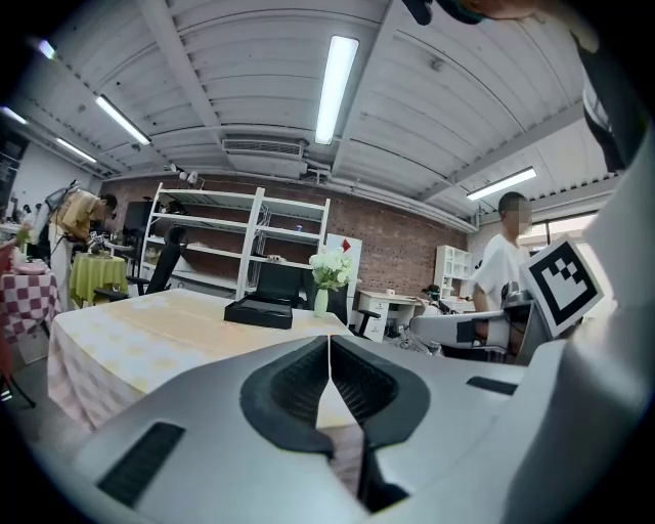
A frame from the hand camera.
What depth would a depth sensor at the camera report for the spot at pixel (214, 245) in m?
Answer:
2.39m.
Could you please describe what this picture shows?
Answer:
The picture is a wide-angle view over a gripper toward a room with a brick wall, white shelves, people, and a cloth-covered table holding a black box-like object and a vase of white flowers.
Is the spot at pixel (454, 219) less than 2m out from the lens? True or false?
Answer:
False.
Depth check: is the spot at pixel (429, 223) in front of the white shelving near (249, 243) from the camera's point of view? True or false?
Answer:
False.
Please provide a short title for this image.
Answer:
Gripper View of a Busy Workspace
